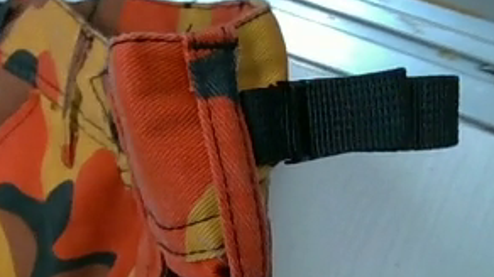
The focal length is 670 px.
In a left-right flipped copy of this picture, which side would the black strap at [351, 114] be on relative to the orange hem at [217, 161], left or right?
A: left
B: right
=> A: left
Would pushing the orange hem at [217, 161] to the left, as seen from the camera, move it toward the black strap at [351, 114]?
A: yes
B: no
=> B: no
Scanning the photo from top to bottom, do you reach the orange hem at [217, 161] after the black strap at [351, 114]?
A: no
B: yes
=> B: yes
